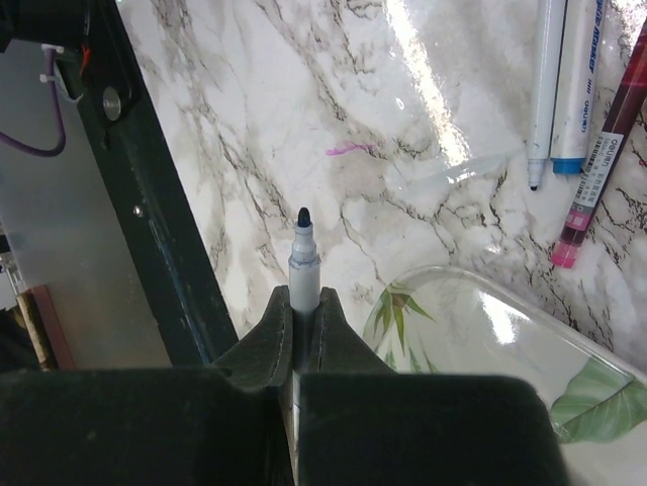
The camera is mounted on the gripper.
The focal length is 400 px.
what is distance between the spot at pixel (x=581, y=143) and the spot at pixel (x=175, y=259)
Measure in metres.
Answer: 0.329 metres
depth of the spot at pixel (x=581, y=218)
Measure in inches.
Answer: 6.5 inches
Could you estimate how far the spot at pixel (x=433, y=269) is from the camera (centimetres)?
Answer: 21.4 centimetres
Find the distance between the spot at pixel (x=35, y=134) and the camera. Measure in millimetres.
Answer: 494 millimetres
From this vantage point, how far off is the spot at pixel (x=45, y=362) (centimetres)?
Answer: 55.6 centimetres
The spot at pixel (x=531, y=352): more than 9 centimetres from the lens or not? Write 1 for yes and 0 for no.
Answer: 1
